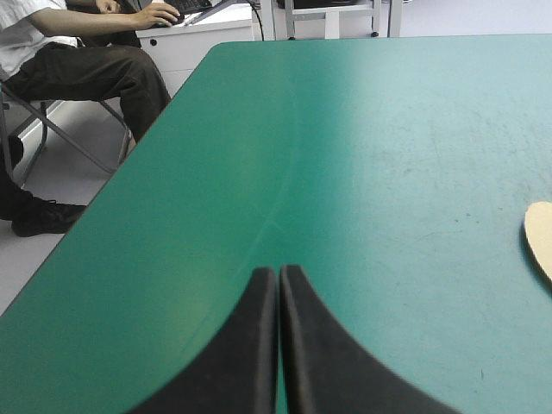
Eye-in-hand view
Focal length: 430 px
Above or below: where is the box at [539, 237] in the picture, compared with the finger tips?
above
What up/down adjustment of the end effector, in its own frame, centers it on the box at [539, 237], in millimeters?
down 90
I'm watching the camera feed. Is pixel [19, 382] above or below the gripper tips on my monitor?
below
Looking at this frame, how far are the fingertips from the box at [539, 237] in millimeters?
311
